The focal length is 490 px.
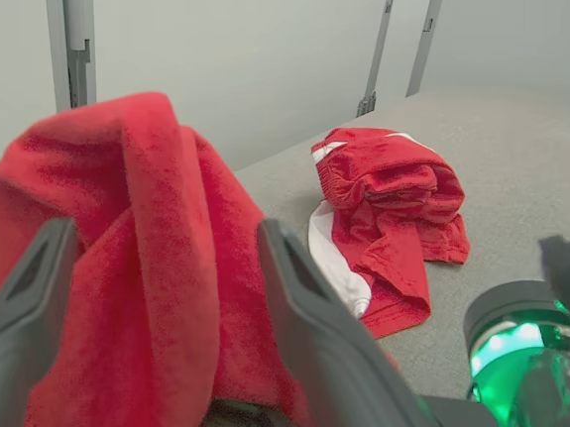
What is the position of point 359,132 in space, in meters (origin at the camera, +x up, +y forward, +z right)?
(0.085, 0.529, 0.075)

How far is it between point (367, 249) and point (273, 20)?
0.718 m

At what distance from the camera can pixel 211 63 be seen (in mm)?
909

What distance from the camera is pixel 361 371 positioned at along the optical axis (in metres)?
0.066

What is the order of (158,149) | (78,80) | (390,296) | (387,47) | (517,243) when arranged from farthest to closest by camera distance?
1. (387,47)
2. (78,80)
3. (517,243)
4. (390,296)
5. (158,149)

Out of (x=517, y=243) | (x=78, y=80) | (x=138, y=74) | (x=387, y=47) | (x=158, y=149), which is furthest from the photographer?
(x=387, y=47)

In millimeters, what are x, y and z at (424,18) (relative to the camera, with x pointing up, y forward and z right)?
(571, 1498, 400)

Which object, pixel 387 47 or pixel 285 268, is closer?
pixel 285 268

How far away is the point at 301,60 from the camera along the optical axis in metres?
1.191

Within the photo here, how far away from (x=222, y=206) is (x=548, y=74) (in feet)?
4.702

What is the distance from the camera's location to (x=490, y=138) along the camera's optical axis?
83.1cm

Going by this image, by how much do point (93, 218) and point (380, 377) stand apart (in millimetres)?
89

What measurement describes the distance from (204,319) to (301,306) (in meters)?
0.047

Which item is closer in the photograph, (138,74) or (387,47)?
(138,74)

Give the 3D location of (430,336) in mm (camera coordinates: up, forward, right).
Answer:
(-99, 426, 115)

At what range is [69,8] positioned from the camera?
61.7 centimetres

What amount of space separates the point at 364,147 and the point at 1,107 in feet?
1.500

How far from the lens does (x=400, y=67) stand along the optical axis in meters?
1.601

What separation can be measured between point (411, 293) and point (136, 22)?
56.6 cm

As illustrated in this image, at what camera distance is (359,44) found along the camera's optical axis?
1.426 metres

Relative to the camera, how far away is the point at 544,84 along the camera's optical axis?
1.362m

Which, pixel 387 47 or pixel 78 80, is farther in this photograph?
pixel 387 47

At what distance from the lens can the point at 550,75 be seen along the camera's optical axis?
134.5 cm
